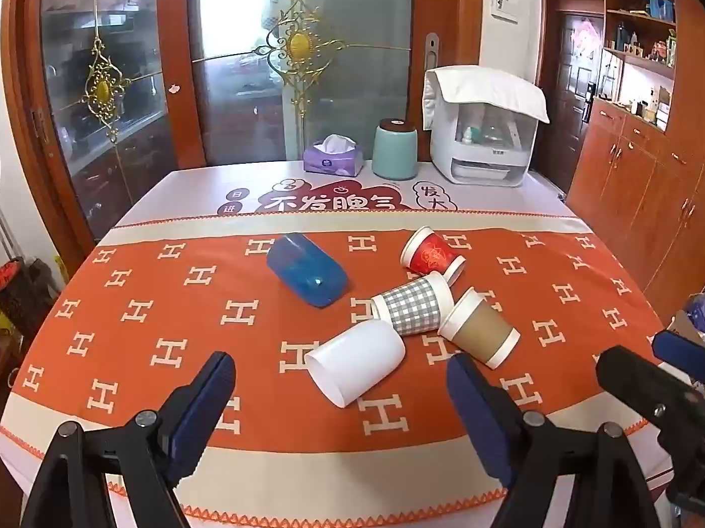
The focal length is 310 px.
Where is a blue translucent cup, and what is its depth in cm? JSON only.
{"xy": [318, 280], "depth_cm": 39.3}
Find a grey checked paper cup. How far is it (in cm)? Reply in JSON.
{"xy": [415, 307], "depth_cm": 34.3}
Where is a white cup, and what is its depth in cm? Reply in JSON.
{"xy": [354, 361], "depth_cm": 29.4}
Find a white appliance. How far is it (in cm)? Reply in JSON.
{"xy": [485, 114], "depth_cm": 63.3}
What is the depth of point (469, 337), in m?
0.324
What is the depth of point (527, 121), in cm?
61.7
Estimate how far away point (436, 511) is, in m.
0.213
